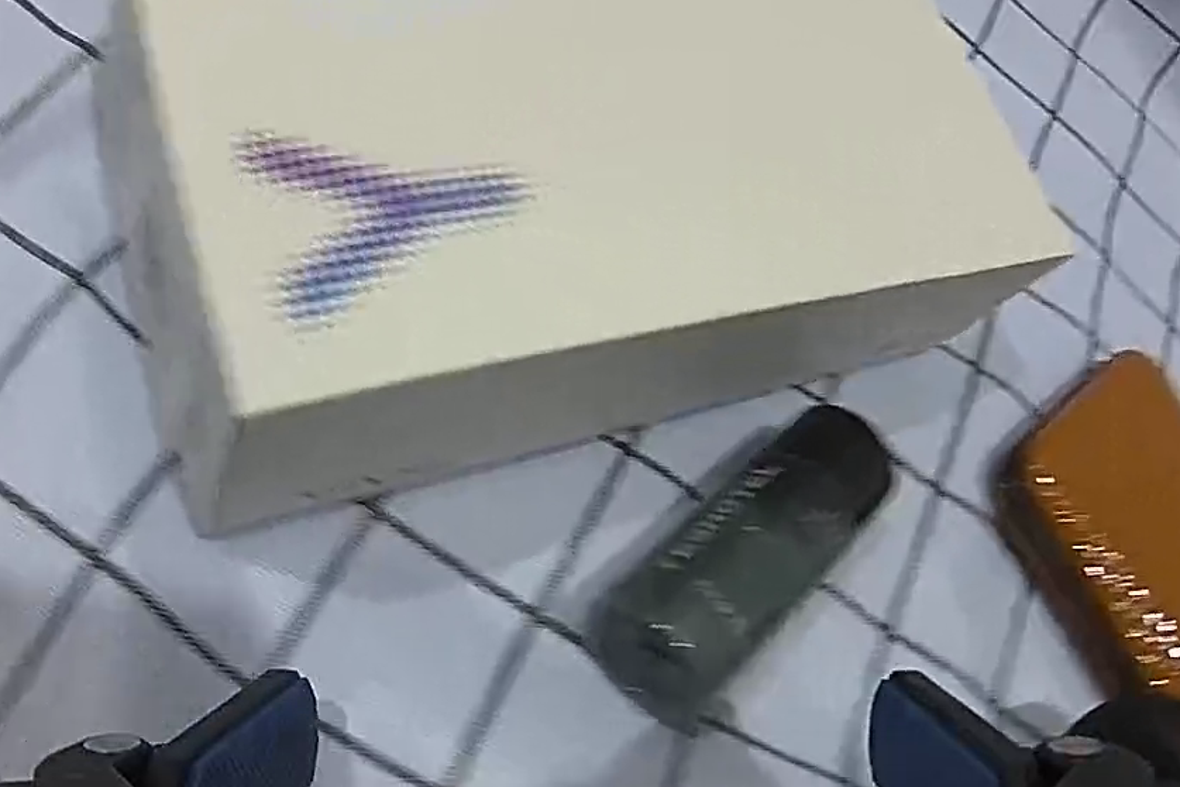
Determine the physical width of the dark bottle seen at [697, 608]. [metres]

It measures about 0.025 metres.

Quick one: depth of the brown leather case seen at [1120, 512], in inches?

Close to 9.2 inches.

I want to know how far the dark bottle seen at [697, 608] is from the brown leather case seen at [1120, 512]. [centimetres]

I get 12.6 centimetres.

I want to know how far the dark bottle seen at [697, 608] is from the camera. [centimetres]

Maybe 17.4 centimetres.

